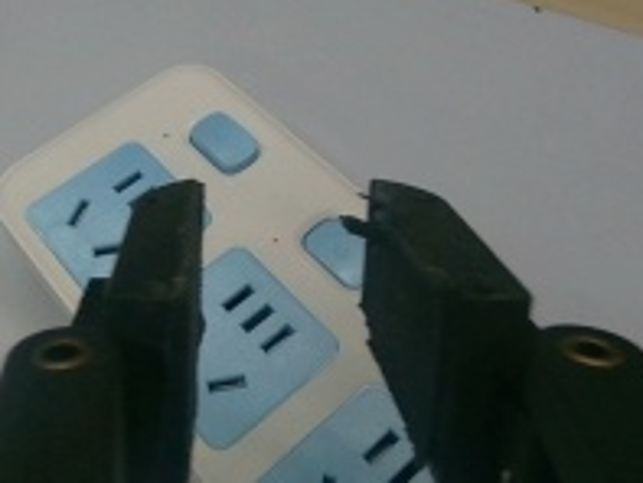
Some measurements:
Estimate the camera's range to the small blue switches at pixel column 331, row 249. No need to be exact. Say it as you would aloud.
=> six inches
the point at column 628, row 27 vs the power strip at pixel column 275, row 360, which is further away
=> the point at column 628, row 27
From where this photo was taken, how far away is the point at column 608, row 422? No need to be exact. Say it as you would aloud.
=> three inches
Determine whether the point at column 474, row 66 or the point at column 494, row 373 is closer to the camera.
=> the point at column 494, row 373
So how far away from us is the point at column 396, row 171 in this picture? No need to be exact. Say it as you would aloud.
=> eight inches
